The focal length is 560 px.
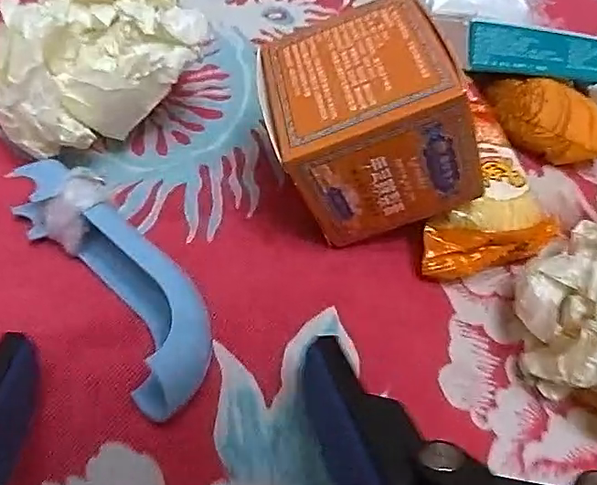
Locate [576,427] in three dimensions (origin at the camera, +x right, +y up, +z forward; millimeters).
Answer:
(88, -57, 154)

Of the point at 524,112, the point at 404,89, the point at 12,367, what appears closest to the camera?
the point at 12,367

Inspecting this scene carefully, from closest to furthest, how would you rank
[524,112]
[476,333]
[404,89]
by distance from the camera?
1. [404,89]
2. [476,333]
3. [524,112]

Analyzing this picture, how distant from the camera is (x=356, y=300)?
161 millimetres

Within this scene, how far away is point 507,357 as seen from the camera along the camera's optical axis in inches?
6.37

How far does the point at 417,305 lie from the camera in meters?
0.165

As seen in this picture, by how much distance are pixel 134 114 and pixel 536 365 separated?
14.0 centimetres

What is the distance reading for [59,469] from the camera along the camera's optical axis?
11.3cm

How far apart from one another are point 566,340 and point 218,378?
0.096 meters

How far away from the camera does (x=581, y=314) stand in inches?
5.53

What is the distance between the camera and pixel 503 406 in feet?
0.498

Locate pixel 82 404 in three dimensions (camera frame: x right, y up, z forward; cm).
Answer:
(-5.0, -4.0, 12.4)

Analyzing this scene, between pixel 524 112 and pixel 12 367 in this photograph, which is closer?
pixel 12 367

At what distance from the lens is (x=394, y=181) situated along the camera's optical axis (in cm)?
14.3

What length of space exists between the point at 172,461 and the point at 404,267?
3.51 inches

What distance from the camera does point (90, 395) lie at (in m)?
0.126

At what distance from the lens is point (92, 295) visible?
14.1 centimetres

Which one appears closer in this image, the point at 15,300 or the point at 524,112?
the point at 15,300

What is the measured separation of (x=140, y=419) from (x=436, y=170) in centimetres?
9.6

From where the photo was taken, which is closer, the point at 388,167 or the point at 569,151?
the point at 388,167

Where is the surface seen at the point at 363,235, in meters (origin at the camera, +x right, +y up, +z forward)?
(0.019, 0.002, 0.164)

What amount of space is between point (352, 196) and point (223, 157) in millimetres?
53

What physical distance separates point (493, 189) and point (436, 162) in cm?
3.8
